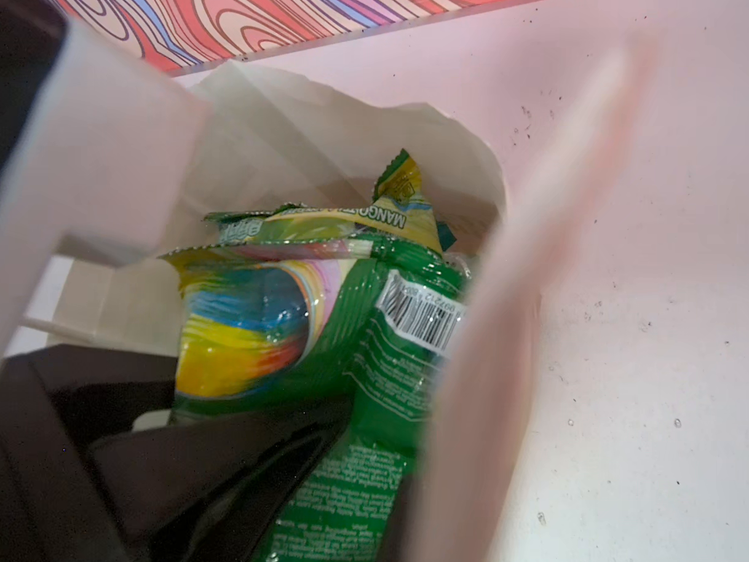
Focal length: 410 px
How long is the barcode located at (423, 313)? [cm] Reply in plain English. -> It measures roughly 2.8 cm.
width of the barcode located at (423, 313)? [cm] Reply in plain English. -> About 1.8 cm.
Can you tell how far the barcode located at (423, 313) is from the camera? [cm] Reply in plain English. -> Around 14.1 cm.
